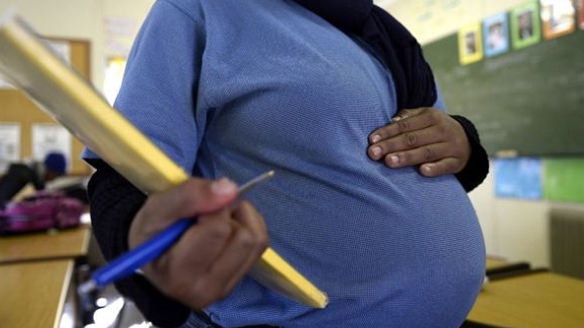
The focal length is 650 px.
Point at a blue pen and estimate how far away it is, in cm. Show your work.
Position in the image: (151, 247)
Opposite edges: (81, 292), (272, 171)
Span in pixels = sqrt((272 - 81)^2 + (292 - 171)^2) = 226 px
True span: about 13.0 cm
Depth = focal length * true span / span in pixels = 650 * 13.0 / 226 = 37.4 cm
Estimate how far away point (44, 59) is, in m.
0.36
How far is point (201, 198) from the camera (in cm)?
39.4
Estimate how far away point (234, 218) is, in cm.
42.2
